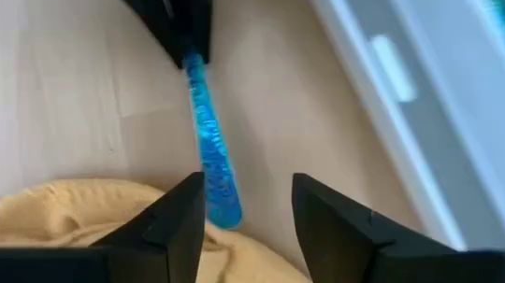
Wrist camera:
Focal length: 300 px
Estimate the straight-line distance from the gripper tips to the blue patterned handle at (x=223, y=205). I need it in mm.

60

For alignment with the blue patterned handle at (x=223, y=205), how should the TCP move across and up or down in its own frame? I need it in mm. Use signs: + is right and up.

[-10, -37]

